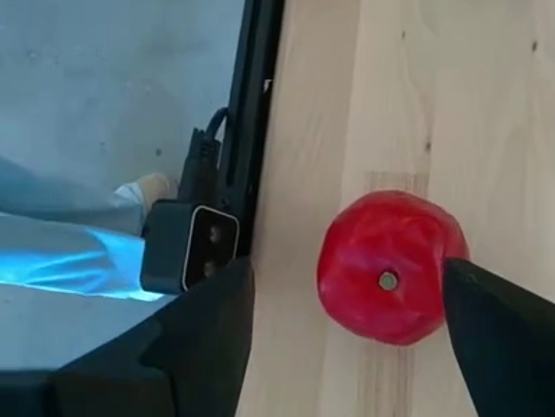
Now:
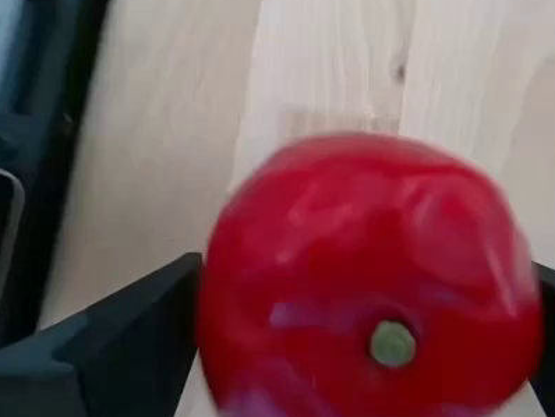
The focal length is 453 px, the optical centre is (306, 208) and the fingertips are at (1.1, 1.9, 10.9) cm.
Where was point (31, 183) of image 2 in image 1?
[240, 220]
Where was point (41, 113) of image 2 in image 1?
[240, 186]
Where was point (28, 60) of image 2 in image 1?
[232, 160]
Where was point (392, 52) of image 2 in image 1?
[422, 136]
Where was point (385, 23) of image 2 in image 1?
[417, 120]
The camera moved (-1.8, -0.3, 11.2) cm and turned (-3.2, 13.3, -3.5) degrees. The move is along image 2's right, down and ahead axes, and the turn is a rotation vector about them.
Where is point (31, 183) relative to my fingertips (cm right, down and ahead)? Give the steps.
In image 1: (240, 220)
Lens distortion: small
Without the rotation = (240, 220) rotated by (3.2, -13.3, 3.5) degrees = (127, 187)
Shift in x = 127 − 31 = 96 px
Pixels from centre = 127 − 306 = -179 px
Depth = (focal length × move right − pixels from centre × move ahead) ÷ shift = (453 × (-1.8) − (-179) × 11.2) ÷ 96 = (-815.4 − (-2004.8)) ÷ 96 = 1189.4 ÷ 96 = 12.4 cm
Right of the camera = (x − centre x) × depth ÷ focal length = (31 − 306) × 12.4 ÷ 453 = -7.5 cm
Down from the camera = (y − centre y) × depth ÷ focal length = (183 − 208) × 12.4 ÷ 453 = -0.7 cm
From the fingertips = (right, down, depth) − fingertips = (-7.5, -0.7, 12.4) − (1.1, 1.9, 10.9) = (-8.6, -2.6, 1.5) cm
Would the fingertips close on that exact spot? no
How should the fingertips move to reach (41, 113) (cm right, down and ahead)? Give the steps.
In image 1: (240, 186)
Lens distortion: small
Without the rotation = (240, 186) rotated by (3.2, -13.3, 3.5) degrees = (129, 151)
Shift in x = 129 − 41 = 88 px
Pixels from centre = 129 − 306 = -177 px
Depth = (focal length × move right − pixels from centre × move ahead) ÷ shift = (453 × (-1.8) − (-177) × 11.2) ÷ 88 = (-815.4 − (-1982.4)) ÷ 88 = 1167 ÷ 88 = 13.3 cm
Right of the camera = (x − centre x) × depth ÷ focal length = (41 − 306) × 13.3 ÷ 453 = -7.8 cm
Down from the camera = (y − centre y) × depth ÷ focal length = (113 − 208) × 13.3 ÷ 453 = -2.8 cm
From the fingertips = (right, down, depth) − fingertips = (-7.8, -2.8, 13.3) − (1.1, 1.9, 10.9) = (-8.9, -4.7, 2.4) cm
Would the fingertips close on that exact spot? no
